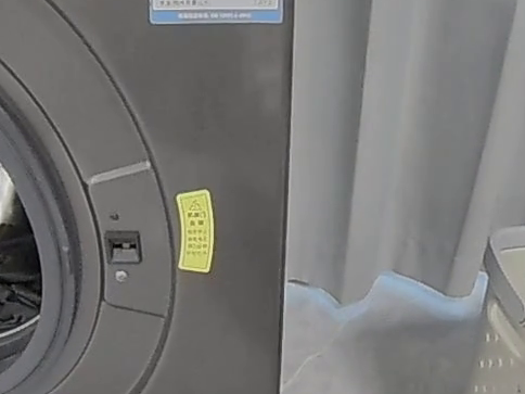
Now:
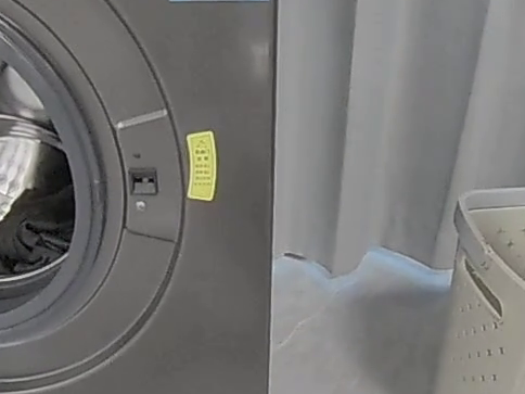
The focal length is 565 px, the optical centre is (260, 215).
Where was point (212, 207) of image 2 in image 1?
[208, 277]
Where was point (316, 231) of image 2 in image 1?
[324, 259]
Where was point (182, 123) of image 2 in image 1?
[170, 178]
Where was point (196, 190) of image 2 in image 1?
[189, 259]
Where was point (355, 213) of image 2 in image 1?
[365, 237]
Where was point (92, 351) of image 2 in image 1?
out of view
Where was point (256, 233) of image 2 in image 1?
[264, 308]
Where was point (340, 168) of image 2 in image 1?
[350, 191]
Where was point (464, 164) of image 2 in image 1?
[485, 186]
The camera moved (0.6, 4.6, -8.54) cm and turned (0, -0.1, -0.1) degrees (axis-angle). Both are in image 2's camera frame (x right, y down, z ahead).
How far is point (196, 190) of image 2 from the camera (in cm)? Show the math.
Same point in image 1: (189, 259)
Lens distortion: small
Without the rotation = (189, 259) rotated by (0, 0.1, 0.1) degrees = (190, 259)
Parallax in y = 259 - 190 = 69 px
Pixels from centre = 259 - 215 = 44 px
Depth = (focal length * move down - pixels from centre * move ahead) / parallax = (565 * 4.6 - 44 * (-8.54)) / 69 = (2599 - (-375.76)) / 69 = 2974.76 / 69 = 43.1 cm
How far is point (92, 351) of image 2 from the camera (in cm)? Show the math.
Same point in image 1: out of view, so can't triangulate
Depth by eye: about 51.3 cm
